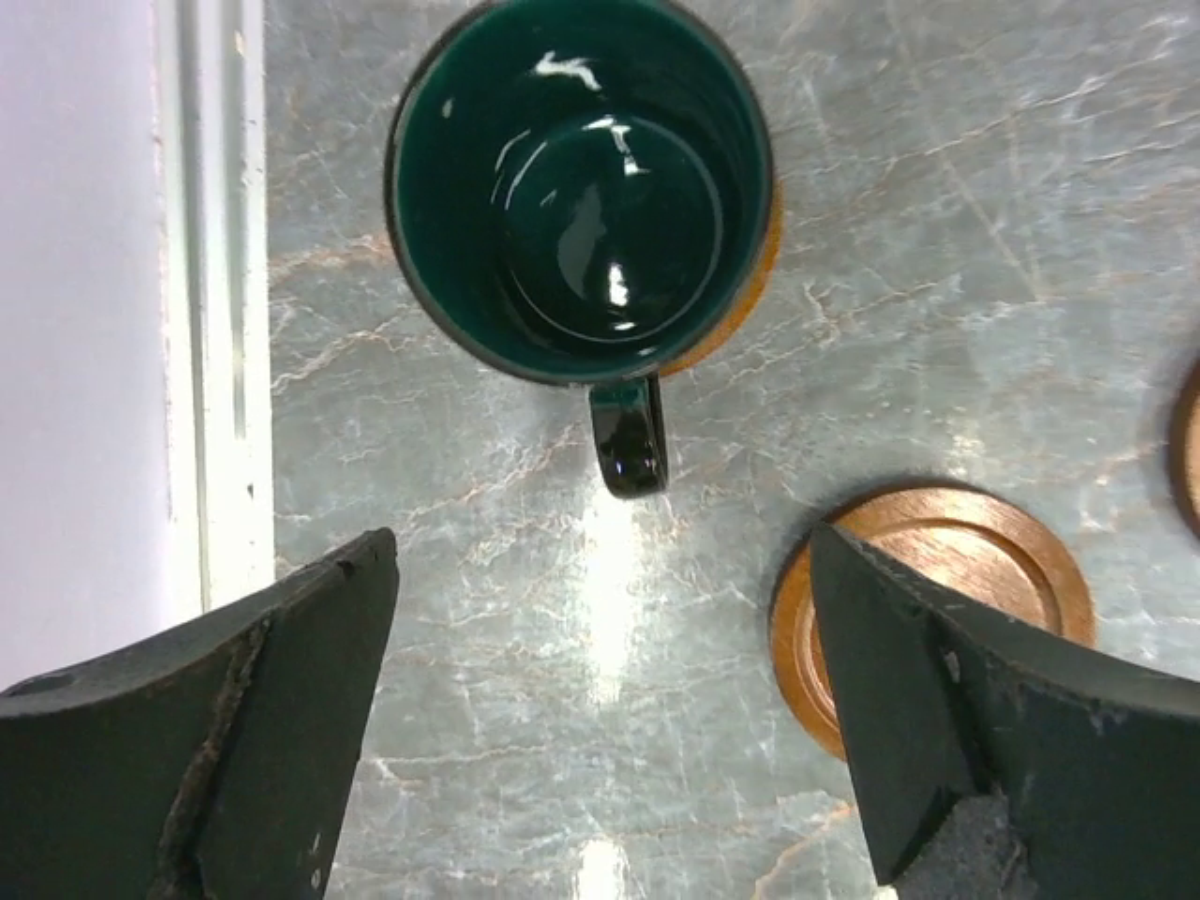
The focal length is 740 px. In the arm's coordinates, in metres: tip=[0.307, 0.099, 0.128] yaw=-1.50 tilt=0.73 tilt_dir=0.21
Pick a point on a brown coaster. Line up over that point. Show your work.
Brown coaster: pixel (964, 539)
Going straight down, the gripper lands at: (627, 501)
Gap right in the picture: about 0.109 m
Gap up in the picture: about -0.025 m
Picture right, in the arm's axes = (cos(yaw), sin(yaw)) = (cos(-1.50), sin(-1.50)) = (0.071, -0.997)
Picture up, in the arm's axes = (-sin(yaw), cos(yaw)) = (0.997, 0.071)
Move = gap right * picture right + gap up * picture up = 0.109 * (0.071, -0.997) + (-0.025) * (0.997, 0.071) = (-0.017, -0.110) m
New position = tip + move = (0.307, 0.099) + (-0.017, -0.110) = (0.290, -0.011) m
Length of the move = sqrt((-0.017)^2 + (-0.110)^2) = 0.111 m
Lined up before the move (within 0.02 m)? 0.111 >= 0.02, so no
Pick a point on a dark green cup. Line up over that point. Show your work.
Dark green cup: pixel (582, 179)
Going straight down, the gripper lands at: (627, 501)
Gap right in the picture: about -0.021 m
Gap up in the picture: about 0.096 m
Picture right, in the arm's axes = (cos(yaw), sin(yaw)) = (cos(-1.50), sin(-1.50)) = (0.071, -0.997)
Picture up, in the arm's axes = (-sin(yaw), cos(yaw)) = (0.997, 0.071)
Move = gap right * picture right + gap up * picture up = -0.021 * (0.071, -0.997) + 0.096 * (0.997, 0.071) = (0.094, 0.028) m
New position = tip + move = (0.307, 0.099) + (0.094, 0.028) = (0.401, 0.127) m
Length of the move = sqrt(0.094^2 + 0.028^2) = 0.098 m
Lined up before the move (within 0.02 m)? 0.098 >= 0.02, so no
